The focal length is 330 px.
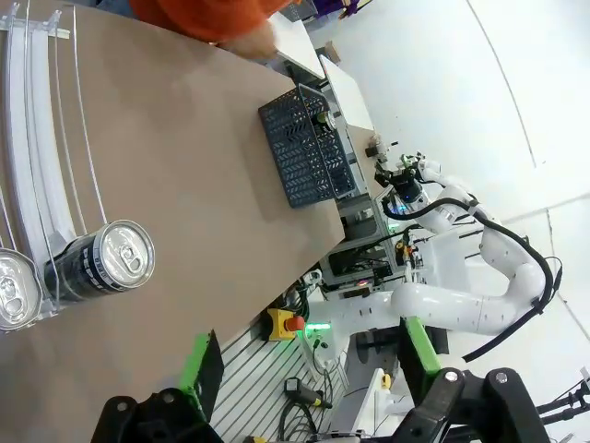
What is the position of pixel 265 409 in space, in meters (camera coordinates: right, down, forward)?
(-0.089, 0.427, 0.760)

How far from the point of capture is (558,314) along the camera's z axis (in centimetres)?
302.3

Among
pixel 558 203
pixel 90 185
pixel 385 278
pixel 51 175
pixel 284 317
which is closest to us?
pixel 51 175

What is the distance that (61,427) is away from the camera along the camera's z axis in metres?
0.242

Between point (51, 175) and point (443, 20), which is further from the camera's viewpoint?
point (443, 20)

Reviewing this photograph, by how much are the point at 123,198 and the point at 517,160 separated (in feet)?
13.870

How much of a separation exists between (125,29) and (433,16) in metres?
4.455

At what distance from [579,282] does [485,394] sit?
15.444 ft

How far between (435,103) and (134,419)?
171.61 inches

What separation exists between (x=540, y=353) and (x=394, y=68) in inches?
149.65

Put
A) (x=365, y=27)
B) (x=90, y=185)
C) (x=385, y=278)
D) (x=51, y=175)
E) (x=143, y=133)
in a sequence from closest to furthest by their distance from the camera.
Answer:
(x=51, y=175) < (x=90, y=185) < (x=143, y=133) < (x=385, y=278) < (x=365, y=27)

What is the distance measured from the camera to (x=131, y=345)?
361 mm

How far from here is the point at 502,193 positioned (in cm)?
353.5

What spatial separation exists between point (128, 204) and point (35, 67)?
0.237 metres

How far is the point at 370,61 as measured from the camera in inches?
154.45

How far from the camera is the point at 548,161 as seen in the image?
320.2 cm

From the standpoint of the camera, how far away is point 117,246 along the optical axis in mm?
230

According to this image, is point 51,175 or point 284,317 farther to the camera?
point 284,317

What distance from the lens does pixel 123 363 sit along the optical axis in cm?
34.3

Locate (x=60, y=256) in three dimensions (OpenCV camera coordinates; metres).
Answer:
(-0.228, 0.016, 0.258)

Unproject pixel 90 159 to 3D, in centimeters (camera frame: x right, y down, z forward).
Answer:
(-26.8, -10.1, 35.8)

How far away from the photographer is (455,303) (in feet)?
2.605
